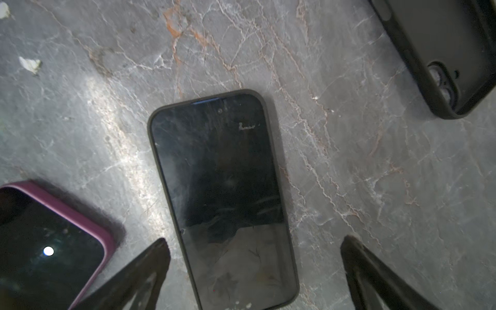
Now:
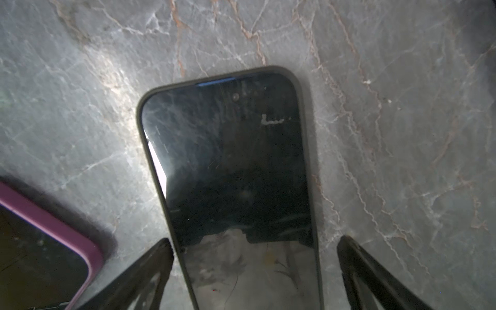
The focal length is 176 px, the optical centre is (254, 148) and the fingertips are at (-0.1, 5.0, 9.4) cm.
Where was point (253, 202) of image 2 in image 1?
[236, 188]
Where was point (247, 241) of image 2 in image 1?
[233, 221]
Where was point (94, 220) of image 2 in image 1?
[108, 213]
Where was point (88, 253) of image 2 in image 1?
[104, 239]
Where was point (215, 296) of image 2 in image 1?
[209, 271]
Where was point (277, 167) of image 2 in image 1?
[252, 161]
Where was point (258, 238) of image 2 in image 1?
[241, 218]
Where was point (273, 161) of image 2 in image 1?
[248, 157]
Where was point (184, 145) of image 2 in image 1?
[182, 147]
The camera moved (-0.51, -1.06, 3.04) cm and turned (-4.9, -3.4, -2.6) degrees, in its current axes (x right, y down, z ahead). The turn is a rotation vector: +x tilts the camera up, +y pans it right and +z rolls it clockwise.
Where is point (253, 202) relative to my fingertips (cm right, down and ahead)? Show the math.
Match in image 1: (236, 188)
Lens distortion: small
With the camera's turn undone = (236, 188) rotated by (4.9, 3.4, 2.6) degrees = (245, 172)
Parallax in y = 172 - 202 = -30 px
Pixels from centre = 172 - 148 = 24 px
Depth = (focal length * move down - pixels from centre * move ahead) / parallax = (176 * (-1.06) - 24 * 3.04) / (-30) = (-186.56 - 72.96) / (-30) = -259.52 / (-30) = 8.7 cm
Right of the camera ≈ 0.0 cm
Down from the camera ≈ 2.5 cm
From the fingertips = (right, down, depth) - fingertips = (0.0, 2.5, 8.7) - (-0.1, 5.0, 9.4) = (0.1, -2.5, -0.7) cm
Between the fingers? no
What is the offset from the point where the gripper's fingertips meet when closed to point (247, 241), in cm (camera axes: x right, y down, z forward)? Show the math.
Match in image 1: (233, 221)
Lens distortion: small
With the camera's turn undone = (233, 221) rotated by (4.9, 3.4, 2.6) degrees = (241, 203)
Parallax in y = 203 - 241 = -38 px
Pixels from centre = 203 - 148 = 55 px
Depth = (focal length * move down - pixels from centre * move ahead) / parallax = (176 * (-1.06) - 55 * 3.04) / (-38) = (-186.56 - 167.2) / (-38) = -353.76 / (-38) = 9.3 cm
Right of the camera ≈ -0.4 cm
Down from the camera ≈ 4.6 cm
From the fingertips = (right, down, depth) - fingertips = (-0.4, 4.6, 9.3) - (-0.1, 5.0, 9.4) = (-0.3, -0.4, -0.1) cm
Between the fingers? yes
